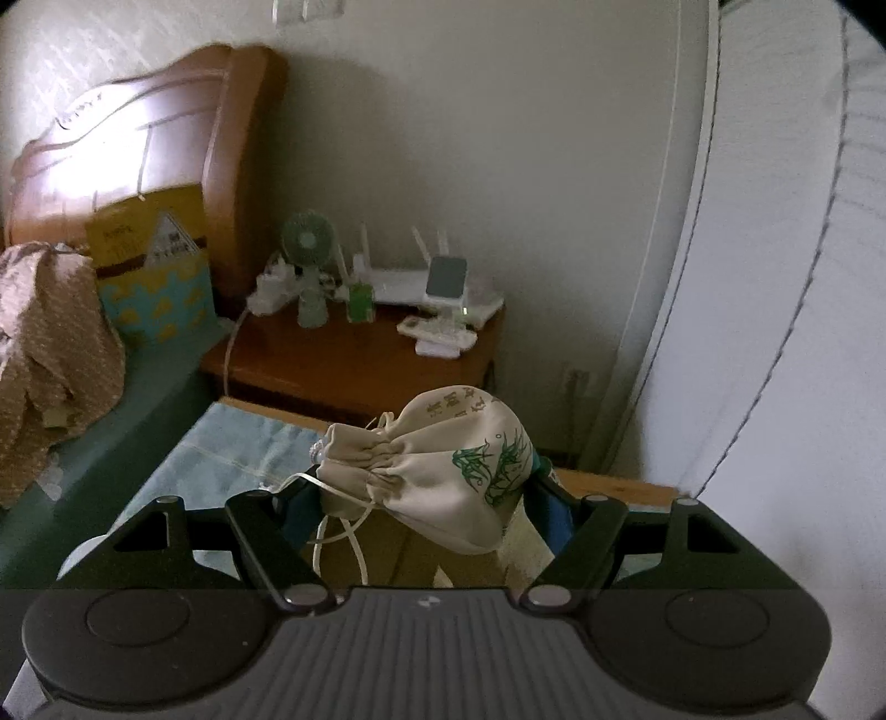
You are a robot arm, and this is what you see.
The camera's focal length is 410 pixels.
Can you tell how far the cream drawstring pouch seen at <447, 466> is from the camera? A rough figure will do.
The cream drawstring pouch seen at <447, 466> sits 12cm from the camera.
Would the cream drawstring pouch seen at <447, 466> go between two walls 3.9cm apart? Yes or no?
no
What's the as-the-crow-flies distance from the cream drawstring pouch seen at <447, 466> to the wooden nightstand seen at <339, 371>? A rough figure will do.
The cream drawstring pouch seen at <447, 466> and the wooden nightstand seen at <339, 371> sit about 54cm from each other.
Find the depth of the wooden nightstand seen at <339, 371>. A rough figure will do.
The distance from the camera to the wooden nightstand seen at <339, 371> comes out to 63cm.
